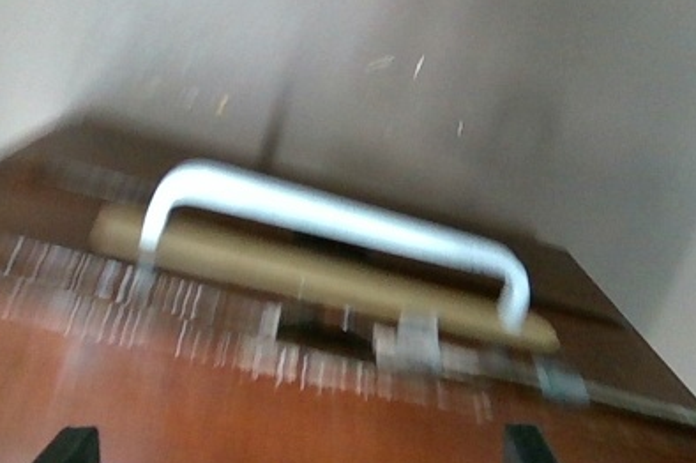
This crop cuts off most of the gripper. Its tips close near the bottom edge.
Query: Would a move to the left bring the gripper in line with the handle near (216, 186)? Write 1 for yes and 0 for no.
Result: 1
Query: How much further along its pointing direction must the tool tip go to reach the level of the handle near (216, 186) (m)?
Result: Looks like 0.114 metres.
